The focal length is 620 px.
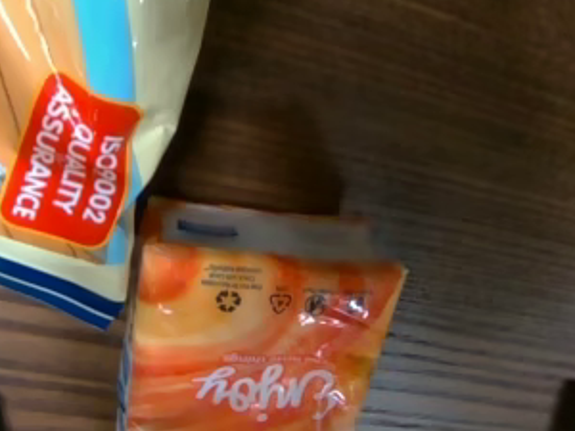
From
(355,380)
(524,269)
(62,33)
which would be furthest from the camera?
(524,269)

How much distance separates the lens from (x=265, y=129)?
13.5 centimetres

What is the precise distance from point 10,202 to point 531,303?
5.70 inches

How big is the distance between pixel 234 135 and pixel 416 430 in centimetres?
11.3

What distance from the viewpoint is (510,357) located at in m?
0.189

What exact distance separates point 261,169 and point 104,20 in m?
0.059

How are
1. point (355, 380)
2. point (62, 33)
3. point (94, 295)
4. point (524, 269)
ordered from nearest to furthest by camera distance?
1. point (62, 33)
2. point (94, 295)
3. point (355, 380)
4. point (524, 269)

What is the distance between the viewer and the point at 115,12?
0.087 meters

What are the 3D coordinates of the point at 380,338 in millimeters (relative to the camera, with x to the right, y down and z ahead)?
(19, 26, 131)

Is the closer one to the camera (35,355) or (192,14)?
(192,14)

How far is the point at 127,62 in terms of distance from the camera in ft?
0.301

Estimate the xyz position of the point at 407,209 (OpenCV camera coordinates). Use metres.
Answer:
(0.030, -0.002, 0.155)

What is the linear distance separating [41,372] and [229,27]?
0.092 m

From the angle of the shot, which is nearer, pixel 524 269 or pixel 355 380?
pixel 355 380

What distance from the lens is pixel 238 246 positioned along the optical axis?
0.120 m

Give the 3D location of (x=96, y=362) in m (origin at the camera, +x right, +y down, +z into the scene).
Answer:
(-0.046, 0.036, 0.151)

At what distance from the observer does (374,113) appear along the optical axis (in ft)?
0.461

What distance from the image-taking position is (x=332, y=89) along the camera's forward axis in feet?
0.444

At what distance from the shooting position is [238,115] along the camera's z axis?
0.435 feet

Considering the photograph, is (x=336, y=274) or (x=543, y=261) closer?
(x=336, y=274)

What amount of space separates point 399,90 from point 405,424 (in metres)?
0.104

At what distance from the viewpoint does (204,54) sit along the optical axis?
12.5 cm
